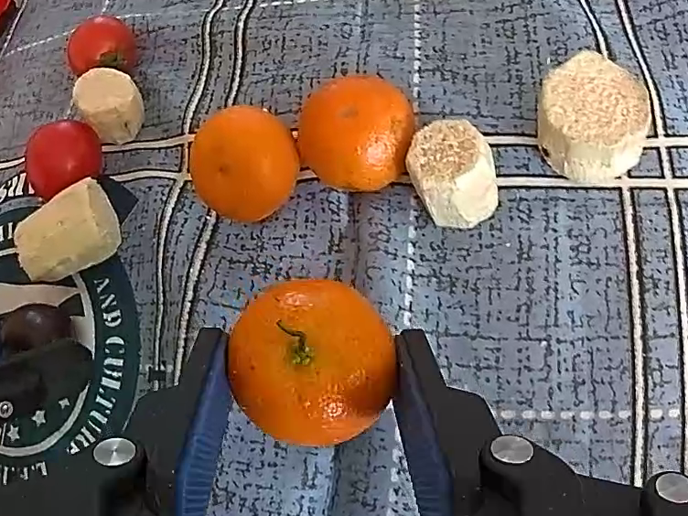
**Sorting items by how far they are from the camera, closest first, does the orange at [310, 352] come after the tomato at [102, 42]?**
No.

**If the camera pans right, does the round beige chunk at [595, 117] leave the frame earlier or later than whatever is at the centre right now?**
Later.

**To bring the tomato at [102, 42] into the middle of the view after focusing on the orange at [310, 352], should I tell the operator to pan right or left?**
Left.

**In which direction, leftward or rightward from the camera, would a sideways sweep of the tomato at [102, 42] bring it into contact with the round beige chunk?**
Rightward.

